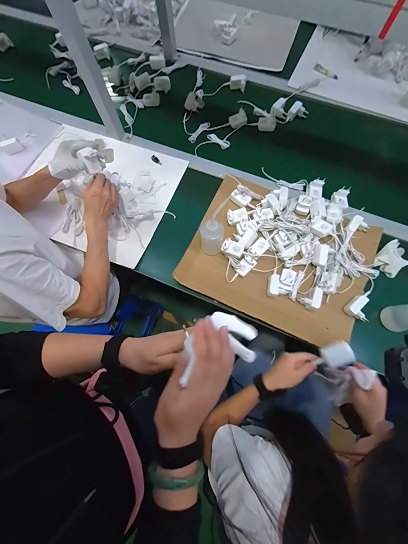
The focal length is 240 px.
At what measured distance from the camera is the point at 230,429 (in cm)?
45.6

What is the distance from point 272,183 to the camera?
2.564 ft

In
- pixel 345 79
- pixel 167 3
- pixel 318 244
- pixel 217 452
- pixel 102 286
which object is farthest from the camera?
pixel 345 79

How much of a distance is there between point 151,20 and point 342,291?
1281 millimetres

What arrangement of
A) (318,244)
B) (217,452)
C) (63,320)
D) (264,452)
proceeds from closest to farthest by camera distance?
(264,452)
(217,452)
(63,320)
(318,244)

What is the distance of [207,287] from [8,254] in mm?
464

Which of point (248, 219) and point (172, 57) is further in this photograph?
point (172, 57)

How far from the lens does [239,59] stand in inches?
39.26

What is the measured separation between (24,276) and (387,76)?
4.407 feet

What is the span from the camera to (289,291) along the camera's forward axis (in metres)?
0.67

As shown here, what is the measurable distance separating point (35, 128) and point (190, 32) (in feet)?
2.42

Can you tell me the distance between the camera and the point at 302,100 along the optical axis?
869 mm

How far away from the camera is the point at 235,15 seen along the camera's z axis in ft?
3.30

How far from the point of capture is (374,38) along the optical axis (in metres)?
0.95

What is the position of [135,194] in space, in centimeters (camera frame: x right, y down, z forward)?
(-22.1, -25.3, 79.7)

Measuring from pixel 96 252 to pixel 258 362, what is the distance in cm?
60.3

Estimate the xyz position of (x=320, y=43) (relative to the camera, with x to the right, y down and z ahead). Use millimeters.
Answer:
(460, -907, 971)

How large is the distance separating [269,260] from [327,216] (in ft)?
0.71

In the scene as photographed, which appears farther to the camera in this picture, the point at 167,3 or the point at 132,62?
the point at 132,62

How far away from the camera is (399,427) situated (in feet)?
0.86

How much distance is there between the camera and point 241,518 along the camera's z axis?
0.36m

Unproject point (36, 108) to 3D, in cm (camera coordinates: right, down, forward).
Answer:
(-62.9, -61.1, 91.8)
